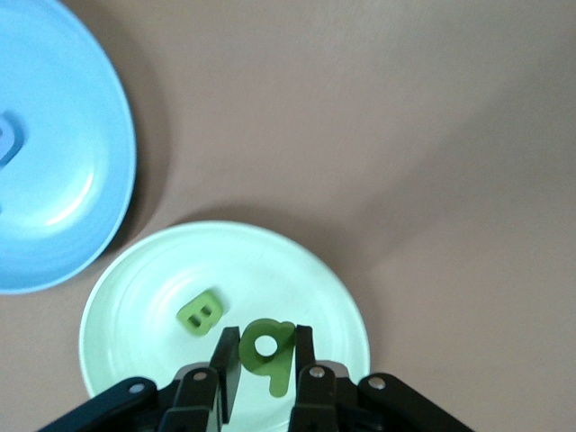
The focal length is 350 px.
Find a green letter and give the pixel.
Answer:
(269, 346)

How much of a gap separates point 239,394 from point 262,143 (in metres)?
0.19

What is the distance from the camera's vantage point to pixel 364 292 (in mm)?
249

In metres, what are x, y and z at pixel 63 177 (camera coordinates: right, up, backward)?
(-0.155, 0.027, -0.236)

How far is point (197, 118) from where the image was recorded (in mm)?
230

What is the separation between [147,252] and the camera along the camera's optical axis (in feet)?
0.75

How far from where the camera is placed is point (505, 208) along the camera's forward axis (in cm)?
23.2

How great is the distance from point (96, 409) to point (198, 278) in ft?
0.49

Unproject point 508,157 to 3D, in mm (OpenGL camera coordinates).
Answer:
(142, 39, -225)

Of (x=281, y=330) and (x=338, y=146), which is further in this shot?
(x=338, y=146)

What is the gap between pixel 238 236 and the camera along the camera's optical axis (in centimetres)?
22.5

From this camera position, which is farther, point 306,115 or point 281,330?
point 306,115

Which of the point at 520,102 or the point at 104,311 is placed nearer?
the point at 520,102

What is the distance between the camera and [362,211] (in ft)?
0.78

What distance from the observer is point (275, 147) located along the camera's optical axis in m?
0.23

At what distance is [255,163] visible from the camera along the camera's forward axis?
0.768 feet

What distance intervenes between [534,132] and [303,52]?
0.16 metres

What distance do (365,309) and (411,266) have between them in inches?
1.76
